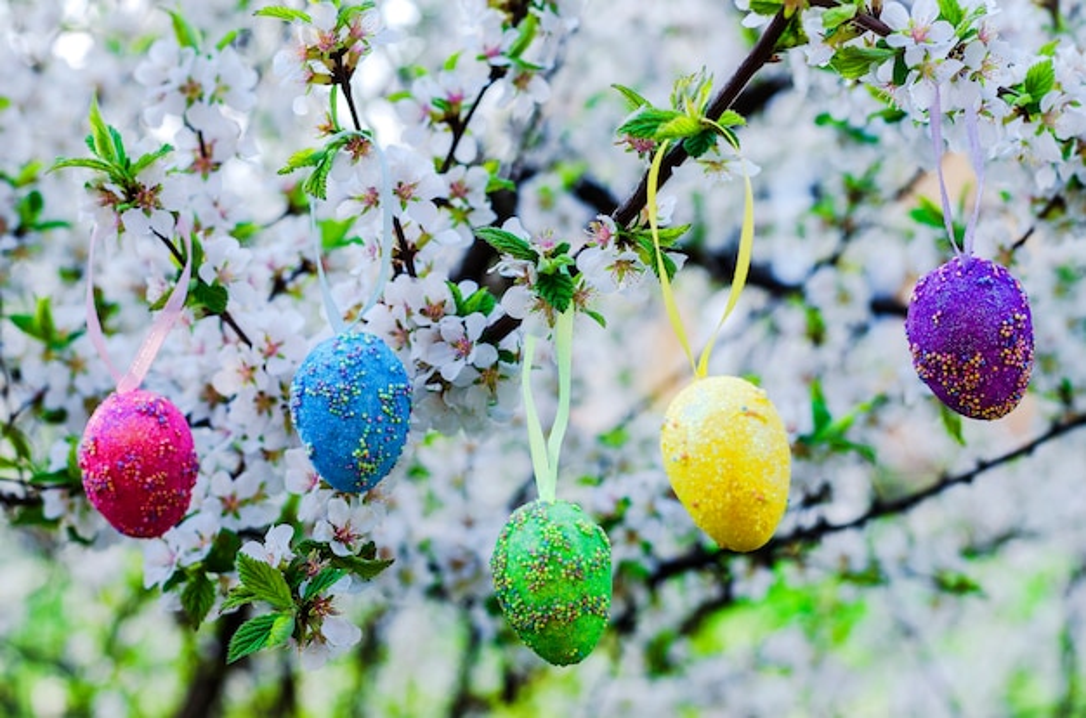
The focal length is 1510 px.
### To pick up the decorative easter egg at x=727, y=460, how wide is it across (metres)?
The estimated width of the decorative easter egg at x=727, y=460 is 0.035 metres.

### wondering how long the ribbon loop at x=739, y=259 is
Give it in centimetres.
The span of the ribbon loop at x=739, y=259 along its longest direction is 7.5 centimetres.

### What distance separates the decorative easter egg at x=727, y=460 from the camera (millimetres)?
The camera is separated from the decorative easter egg at x=727, y=460 by 426 millimetres.

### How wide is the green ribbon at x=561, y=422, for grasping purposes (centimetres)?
The estimated width of the green ribbon at x=561, y=422 is 1.3 centimetres.

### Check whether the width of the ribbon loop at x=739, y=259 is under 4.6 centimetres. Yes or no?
yes

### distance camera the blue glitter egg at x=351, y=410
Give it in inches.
The camera is separated from the blue glitter egg at x=351, y=410 by 17.1 inches.

